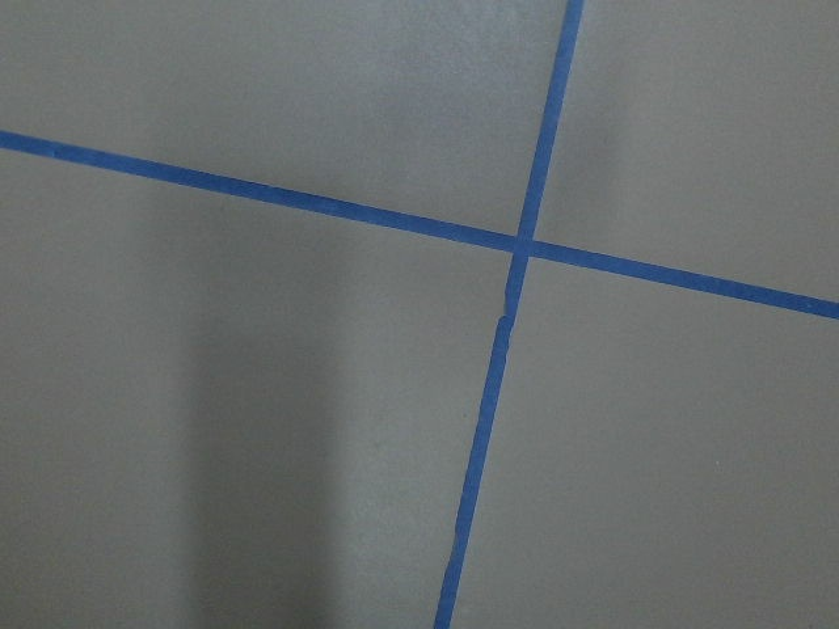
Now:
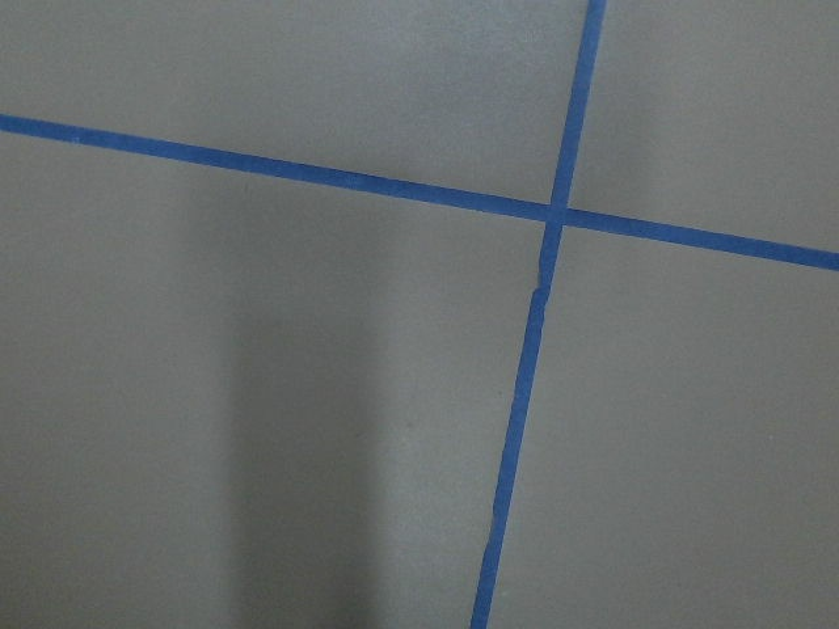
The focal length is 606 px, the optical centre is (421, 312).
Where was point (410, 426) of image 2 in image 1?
[377, 446]
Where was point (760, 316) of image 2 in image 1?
[711, 348]
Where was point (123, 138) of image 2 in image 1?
[100, 154]
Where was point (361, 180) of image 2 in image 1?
[336, 205]
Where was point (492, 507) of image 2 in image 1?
[454, 527]
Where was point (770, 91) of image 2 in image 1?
[723, 138]
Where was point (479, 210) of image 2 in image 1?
[449, 239]
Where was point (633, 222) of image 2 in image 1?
[595, 255]
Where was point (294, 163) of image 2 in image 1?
[270, 186]
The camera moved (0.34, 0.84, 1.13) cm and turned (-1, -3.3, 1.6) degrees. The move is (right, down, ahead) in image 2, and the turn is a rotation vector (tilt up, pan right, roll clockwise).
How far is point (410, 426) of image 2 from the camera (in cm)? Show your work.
Same point in image 1: (377, 446)
Lens distortion: small
Corrected for the turn = (377, 446) rotated by (1, 3.3, -1.6) degrees = (416, 435)
Disparity in y = 435 - 426 = 9 px, too small to triangulate
Depth by eye ≈ 36.7 cm
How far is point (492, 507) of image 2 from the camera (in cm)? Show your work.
Same point in image 1: (454, 527)
Lens distortion: small
Corrected for the turn = (454, 527) rotated by (1, 3.3, -1.6) degrees = (495, 515)
Disparity in y = 515 - 507 = 8 px, too small to triangulate
Depth by eye ≈ 36.9 cm
